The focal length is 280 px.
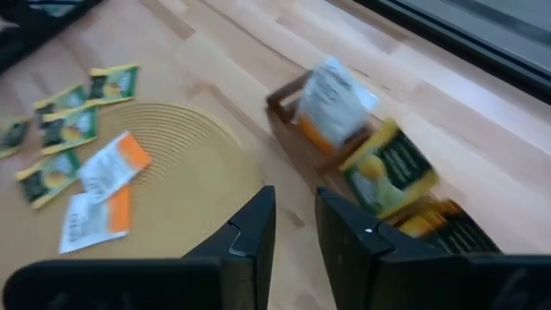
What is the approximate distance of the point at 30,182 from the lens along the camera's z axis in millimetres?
353

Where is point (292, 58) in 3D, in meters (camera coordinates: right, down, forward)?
(0.025, -0.126, 0.375)

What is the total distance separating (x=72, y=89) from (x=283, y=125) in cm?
33.7

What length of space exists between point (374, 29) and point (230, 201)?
29.1 centimetres

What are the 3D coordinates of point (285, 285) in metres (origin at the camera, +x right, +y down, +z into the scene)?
(0.011, 0.127, 0.268)

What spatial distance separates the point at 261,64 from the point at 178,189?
0.640 feet

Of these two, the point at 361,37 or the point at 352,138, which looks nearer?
the point at 352,138

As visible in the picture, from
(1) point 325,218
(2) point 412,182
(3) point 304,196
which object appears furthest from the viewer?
(3) point 304,196

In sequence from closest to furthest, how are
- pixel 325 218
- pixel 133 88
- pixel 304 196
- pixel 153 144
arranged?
1. pixel 325 218
2. pixel 304 196
3. pixel 153 144
4. pixel 133 88

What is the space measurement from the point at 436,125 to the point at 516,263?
313 millimetres

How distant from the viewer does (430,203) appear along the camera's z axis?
0.21 m

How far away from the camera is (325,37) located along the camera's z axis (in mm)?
380

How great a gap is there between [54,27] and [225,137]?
38.8cm

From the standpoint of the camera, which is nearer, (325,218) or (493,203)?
(325,218)

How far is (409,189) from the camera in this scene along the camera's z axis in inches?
9.07

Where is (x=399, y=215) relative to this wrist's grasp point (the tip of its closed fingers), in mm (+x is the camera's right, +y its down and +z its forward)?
(97, 35, 128)

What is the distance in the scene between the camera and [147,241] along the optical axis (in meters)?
0.30

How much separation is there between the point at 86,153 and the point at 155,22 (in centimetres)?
23.4

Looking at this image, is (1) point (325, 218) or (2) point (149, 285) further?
(1) point (325, 218)

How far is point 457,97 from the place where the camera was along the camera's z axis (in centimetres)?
31.4

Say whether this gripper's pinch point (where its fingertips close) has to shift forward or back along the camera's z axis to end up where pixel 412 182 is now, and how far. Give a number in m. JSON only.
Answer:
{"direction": "forward", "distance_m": 0.118}

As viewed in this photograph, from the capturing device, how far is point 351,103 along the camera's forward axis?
0.24 m

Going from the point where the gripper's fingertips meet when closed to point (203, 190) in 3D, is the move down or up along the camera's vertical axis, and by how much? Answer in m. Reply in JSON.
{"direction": "down", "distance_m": 0.024}

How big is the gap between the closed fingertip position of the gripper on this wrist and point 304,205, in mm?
191

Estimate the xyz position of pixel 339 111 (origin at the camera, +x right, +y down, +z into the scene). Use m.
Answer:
(0.060, -0.038, 0.253)

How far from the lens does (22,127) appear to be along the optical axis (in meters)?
0.40

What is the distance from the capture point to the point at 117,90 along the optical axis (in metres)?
0.40
